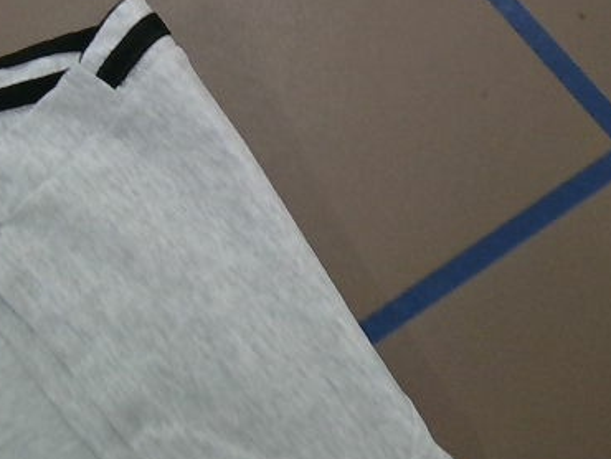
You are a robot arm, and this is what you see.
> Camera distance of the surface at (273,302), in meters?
0.298 m.
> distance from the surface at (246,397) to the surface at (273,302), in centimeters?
3.6 cm.
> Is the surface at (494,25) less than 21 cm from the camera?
No.
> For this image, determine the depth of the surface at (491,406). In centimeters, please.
29.4 cm.
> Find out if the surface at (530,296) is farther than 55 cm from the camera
No.
